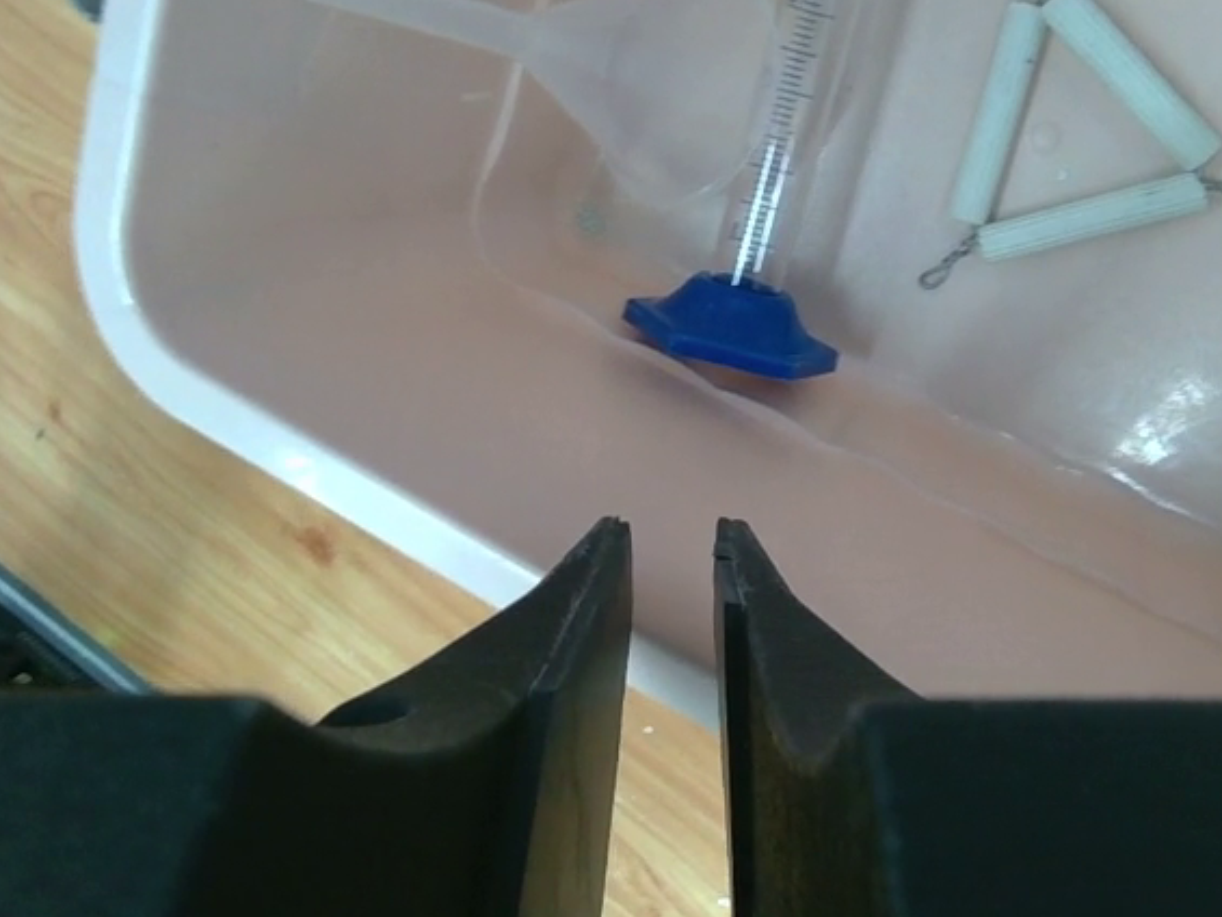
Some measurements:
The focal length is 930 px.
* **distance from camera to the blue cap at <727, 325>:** 23.9 cm.
